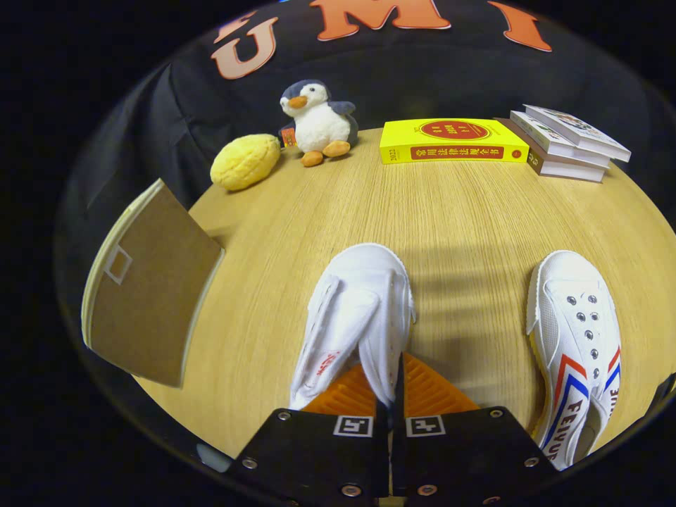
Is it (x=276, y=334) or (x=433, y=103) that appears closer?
(x=276, y=334)

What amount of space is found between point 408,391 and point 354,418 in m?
0.036

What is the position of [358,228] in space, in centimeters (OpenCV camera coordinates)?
(2.4, -3.5, 28.0)

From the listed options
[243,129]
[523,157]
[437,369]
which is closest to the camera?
[437,369]

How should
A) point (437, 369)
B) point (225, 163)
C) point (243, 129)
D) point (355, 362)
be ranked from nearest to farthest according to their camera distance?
point (355, 362)
point (437, 369)
point (225, 163)
point (243, 129)

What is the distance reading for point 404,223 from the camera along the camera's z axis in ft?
0.858

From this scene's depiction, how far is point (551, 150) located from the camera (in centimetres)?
21.5

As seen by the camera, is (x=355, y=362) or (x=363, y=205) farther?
(x=363, y=205)

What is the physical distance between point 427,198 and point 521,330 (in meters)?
0.218

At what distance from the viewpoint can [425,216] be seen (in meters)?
0.259

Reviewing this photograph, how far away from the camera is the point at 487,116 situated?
402mm

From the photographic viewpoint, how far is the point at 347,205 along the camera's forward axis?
0.320 metres

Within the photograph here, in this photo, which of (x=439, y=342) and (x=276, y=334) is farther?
(x=276, y=334)

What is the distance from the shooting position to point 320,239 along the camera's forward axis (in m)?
0.290

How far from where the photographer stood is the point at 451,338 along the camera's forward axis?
0.520ft

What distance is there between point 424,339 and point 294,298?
139 mm

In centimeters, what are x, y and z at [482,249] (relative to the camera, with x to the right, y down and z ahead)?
(14.6, -0.6, 20.3)

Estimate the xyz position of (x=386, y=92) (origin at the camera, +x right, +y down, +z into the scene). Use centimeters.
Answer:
(9.3, -49.3, 46.1)

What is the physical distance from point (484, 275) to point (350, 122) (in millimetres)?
420

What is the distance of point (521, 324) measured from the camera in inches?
5.51

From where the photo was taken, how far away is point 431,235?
0.777 ft

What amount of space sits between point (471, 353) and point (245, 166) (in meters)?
0.524

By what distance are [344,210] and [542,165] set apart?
0.327 metres
